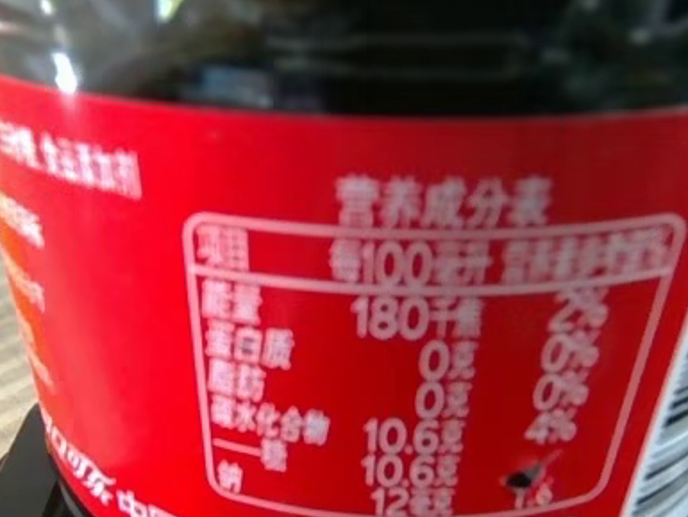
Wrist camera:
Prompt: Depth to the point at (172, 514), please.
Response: 5.5 cm

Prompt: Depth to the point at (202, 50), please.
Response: 4.9 cm

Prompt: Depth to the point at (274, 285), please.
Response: 5.2 cm

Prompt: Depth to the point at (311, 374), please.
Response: 5.3 cm

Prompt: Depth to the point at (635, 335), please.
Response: 5.6 cm

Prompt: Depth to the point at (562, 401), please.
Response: 5.6 cm

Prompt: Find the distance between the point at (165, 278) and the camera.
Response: 5.4 cm

